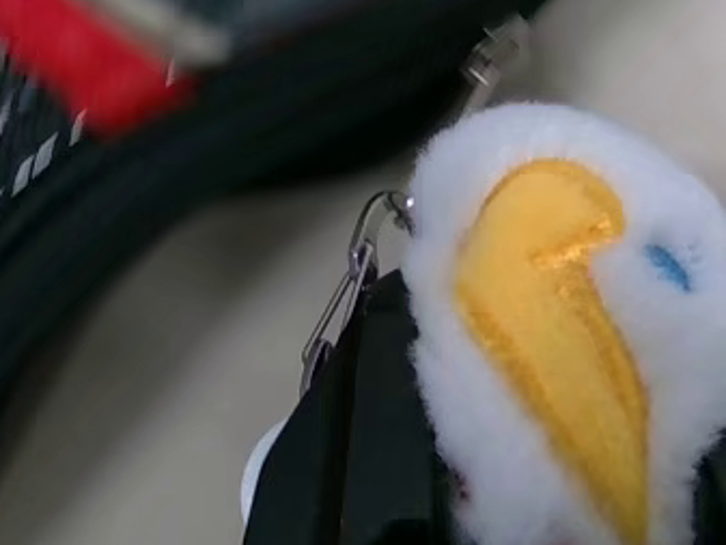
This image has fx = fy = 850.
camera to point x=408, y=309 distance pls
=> The depth at point x=408, y=309 is 79 mm.
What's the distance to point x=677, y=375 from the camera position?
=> Seen from the camera, point x=677, y=375 lies at a depth of 65 mm.
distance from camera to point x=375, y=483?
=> Point x=375, y=483 has a depth from the camera of 64 mm.
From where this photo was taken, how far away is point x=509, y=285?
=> Along the camera's viewing axis, point x=509, y=285 is 66 mm out.
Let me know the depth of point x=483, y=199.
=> The range from the camera to point x=483, y=199 is 72 mm.
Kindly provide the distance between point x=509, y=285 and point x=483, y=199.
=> Between point x=509, y=285 and point x=483, y=199, the distance is 10 mm.
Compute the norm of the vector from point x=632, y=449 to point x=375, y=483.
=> distance from point x=632, y=449 to point x=375, y=483 is roughly 19 mm
